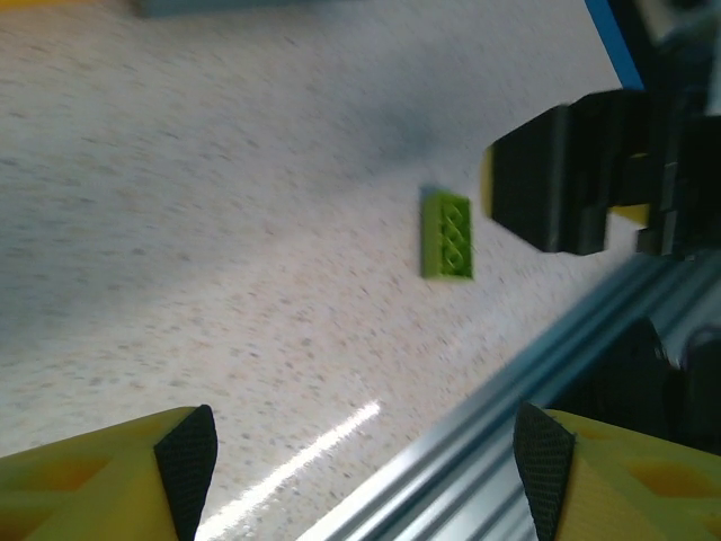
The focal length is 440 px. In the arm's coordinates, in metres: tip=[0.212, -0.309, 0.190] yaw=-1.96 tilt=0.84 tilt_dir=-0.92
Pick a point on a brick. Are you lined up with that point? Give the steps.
Brick: pixel (447, 234)
Where the gripper would land, going straight down: (212, 391)
Gap right in the picture: about 0.155 m
Gap up in the picture: about 0.111 m
Picture right, in the arm's axes = (cos(yaw), sin(yaw)) = (cos(-1.96), sin(-1.96)) = (-0.379, -0.925)
Picture up, in the arm's axes = (-sin(yaw), cos(yaw)) = (0.925, -0.379)
Move = gap right * picture right + gap up * picture up = 0.155 * (-0.379, -0.925) + 0.111 * (0.925, -0.379) = (0.044, -0.185) m
Target = tip + move = (0.212, -0.309) + (0.044, -0.185) = (0.256, -0.494) m
Length of the move = sqrt(0.044^2 + (-0.185)^2) = 0.190 m
Lined up (within 0.02 m)? 0.190 >= 0.02, so no
